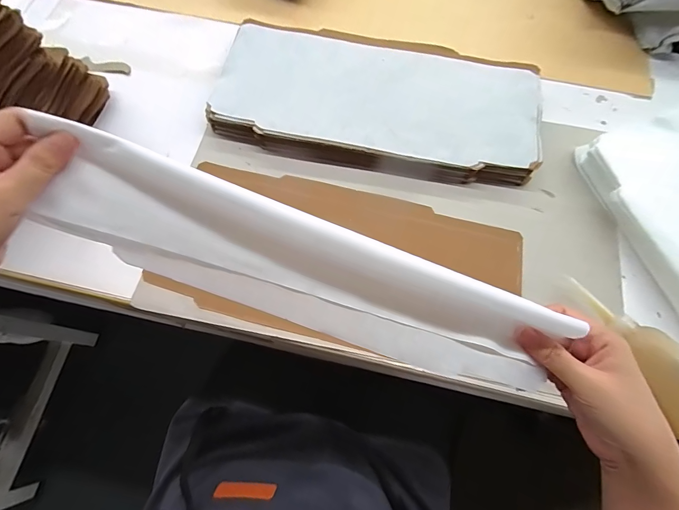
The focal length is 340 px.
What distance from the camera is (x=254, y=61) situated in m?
0.470

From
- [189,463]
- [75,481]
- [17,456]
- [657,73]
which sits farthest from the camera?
[75,481]

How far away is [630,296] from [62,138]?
580 millimetres

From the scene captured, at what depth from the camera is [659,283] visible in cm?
39.0

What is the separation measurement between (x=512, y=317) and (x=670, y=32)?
0.550 metres

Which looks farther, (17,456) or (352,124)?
(17,456)

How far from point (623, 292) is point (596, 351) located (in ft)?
0.644

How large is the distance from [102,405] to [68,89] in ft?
3.154

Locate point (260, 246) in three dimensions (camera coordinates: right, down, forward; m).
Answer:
(-0.064, -0.007, 0.277)

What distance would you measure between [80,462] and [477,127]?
130.1 cm

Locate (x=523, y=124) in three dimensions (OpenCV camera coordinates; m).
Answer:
(0.238, -0.169, 0.445)

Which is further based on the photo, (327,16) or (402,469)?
(327,16)

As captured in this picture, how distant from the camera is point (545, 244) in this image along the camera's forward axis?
42.2 cm

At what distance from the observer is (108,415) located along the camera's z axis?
1037 mm

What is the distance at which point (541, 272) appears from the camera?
0.414 m

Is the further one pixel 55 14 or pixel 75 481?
pixel 75 481

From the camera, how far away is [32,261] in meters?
0.475

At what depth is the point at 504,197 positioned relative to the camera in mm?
446

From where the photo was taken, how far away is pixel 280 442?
0.445 meters

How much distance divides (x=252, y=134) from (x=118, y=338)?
907 mm

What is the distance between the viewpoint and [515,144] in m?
0.434

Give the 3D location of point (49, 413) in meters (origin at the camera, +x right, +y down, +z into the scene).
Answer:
(-0.764, 0.417, 0.907)

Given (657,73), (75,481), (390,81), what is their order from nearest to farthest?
(390,81) < (657,73) < (75,481)
